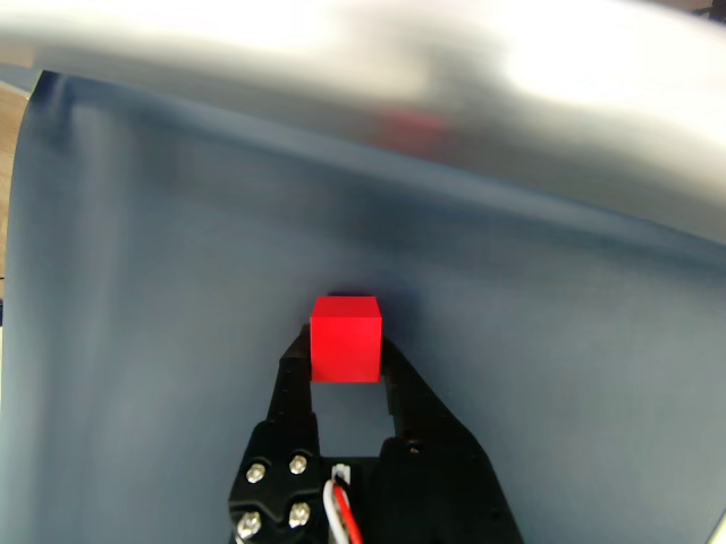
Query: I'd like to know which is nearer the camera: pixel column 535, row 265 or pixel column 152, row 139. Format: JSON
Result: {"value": "pixel column 535, row 265"}
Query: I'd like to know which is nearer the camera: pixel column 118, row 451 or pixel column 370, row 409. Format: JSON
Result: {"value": "pixel column 370, row 409"}
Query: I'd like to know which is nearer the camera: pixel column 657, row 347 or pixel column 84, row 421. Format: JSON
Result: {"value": "pixel column 657, row 347"}
